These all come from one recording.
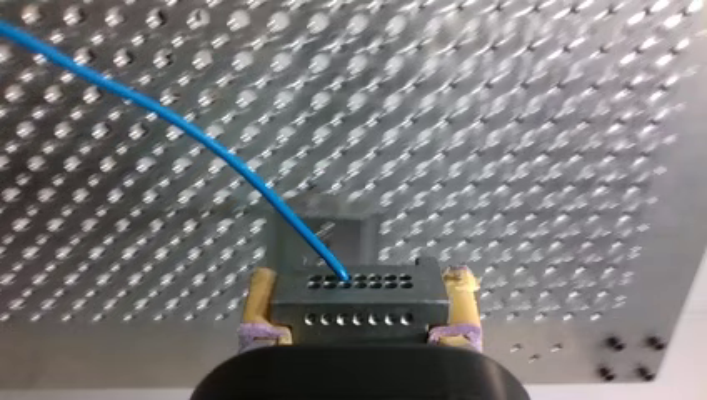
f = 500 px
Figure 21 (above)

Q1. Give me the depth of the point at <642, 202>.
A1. 0.355m.

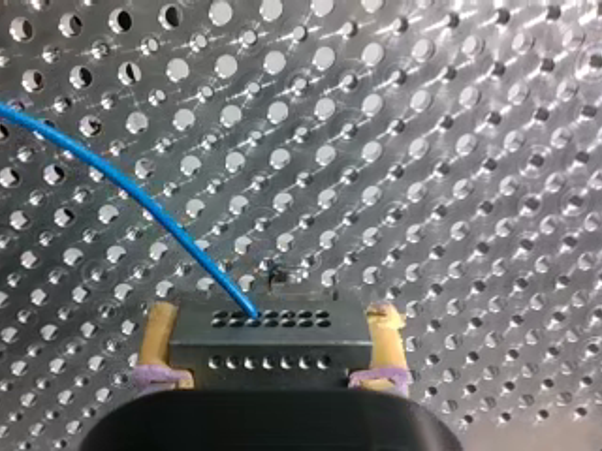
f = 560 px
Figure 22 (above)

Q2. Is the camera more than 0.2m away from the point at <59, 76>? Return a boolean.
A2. True

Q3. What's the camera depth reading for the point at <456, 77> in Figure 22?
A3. 0.273m.

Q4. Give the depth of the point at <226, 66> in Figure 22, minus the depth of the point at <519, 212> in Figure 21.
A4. -0.087m.

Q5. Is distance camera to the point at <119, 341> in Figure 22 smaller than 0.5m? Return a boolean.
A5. True

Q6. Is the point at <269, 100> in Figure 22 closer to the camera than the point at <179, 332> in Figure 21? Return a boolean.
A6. True

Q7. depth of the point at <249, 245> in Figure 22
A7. 0.306m.

